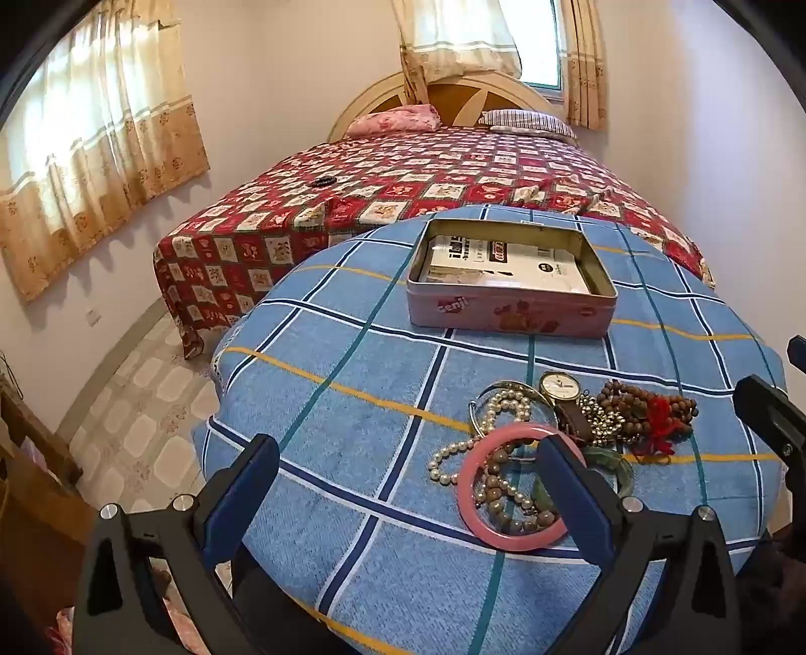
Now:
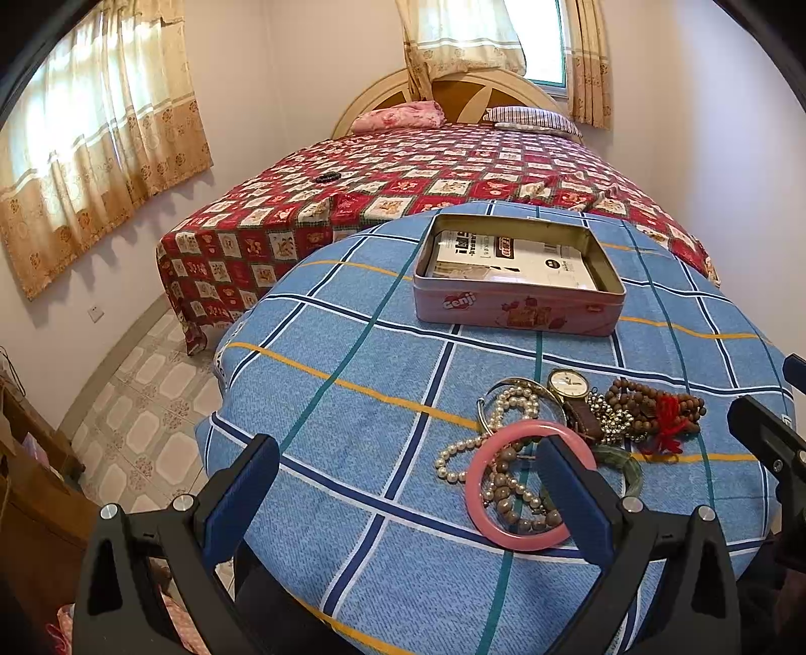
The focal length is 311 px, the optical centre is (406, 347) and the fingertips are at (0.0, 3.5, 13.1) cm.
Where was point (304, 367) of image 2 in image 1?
[299, 371]
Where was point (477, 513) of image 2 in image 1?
[469, 514]
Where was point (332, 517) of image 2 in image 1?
[327, 519]
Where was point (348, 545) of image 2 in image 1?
[343, 546]
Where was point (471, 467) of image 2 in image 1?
[463, 469]
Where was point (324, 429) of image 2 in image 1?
[319, 432]
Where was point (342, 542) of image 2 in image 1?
[337, 543]
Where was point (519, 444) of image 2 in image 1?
[510, 446]
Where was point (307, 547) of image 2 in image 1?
[302, 548]
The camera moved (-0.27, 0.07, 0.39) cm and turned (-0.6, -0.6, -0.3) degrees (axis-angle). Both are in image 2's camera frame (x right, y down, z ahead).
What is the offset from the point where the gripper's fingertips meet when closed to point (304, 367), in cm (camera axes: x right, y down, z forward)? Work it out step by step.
Same point in image 1: (299, 371)
Lens distortion: small
With the camera's turn undone = (299, 371) rotated by (0.6, 0.6, 0.3) degrees = (303, 367)
Parallax in x = 303 − 304 = -1 px, too small to triangulate
Depth by eye ≈ 24.3 cm
Right of the camera ≈ -8.3 cm
Down from the camera ≈ 1.7 cm
Offset = (right, down, depth) − fingertips = (-8.3, 1.7, 24.3) − (0.0, 3.5, 13.1) = (-8.3, -1.8, 11.2) cm
Between the fingers? no
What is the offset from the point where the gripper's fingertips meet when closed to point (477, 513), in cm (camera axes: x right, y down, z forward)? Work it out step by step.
Same point in image 1: (469, 514)
Lens distortion: too large to triangulate
Depth by eye ≈ 15.4 cm
Right of the camera ≈ 4.0 cm
Down from the camera ≈ 9.4 cm
Offset = (right, down, depth) − fingertips = (4.0, 9.4, 15.4) − (0.0, 3.5, 13.1) = (4.0, 5.9, 2.3) cm
Between the fingers? no
